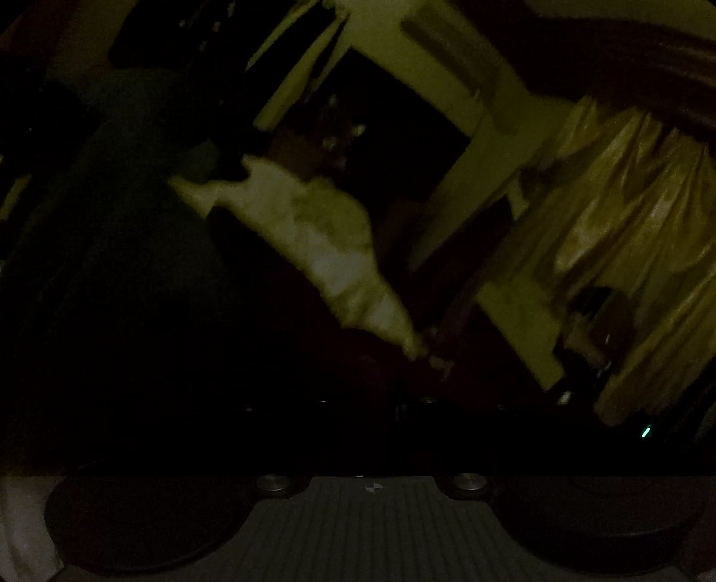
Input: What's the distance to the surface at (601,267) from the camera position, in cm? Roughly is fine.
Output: Around 145 centimetres.
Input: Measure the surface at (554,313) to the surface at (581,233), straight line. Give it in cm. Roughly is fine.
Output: Around 63 centimetres.
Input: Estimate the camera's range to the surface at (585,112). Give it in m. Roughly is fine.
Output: Around 1.67 metres.
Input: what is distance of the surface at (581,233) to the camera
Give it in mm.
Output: Around 1497 millimetres.
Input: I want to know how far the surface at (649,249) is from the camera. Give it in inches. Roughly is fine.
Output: Around 48 inches.
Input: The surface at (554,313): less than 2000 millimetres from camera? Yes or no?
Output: Yes.
